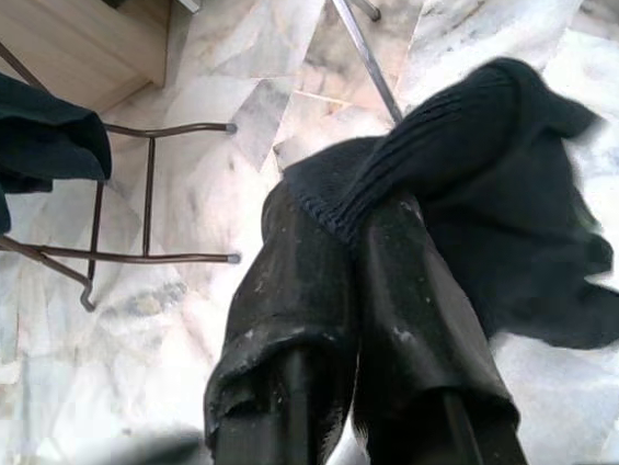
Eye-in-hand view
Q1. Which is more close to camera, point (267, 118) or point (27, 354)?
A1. Point (267, 118).

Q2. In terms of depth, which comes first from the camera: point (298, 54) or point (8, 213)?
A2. Point (8, 213).

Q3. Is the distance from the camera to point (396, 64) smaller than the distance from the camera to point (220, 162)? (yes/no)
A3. Yes.

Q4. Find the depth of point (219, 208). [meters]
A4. 1.25 m.

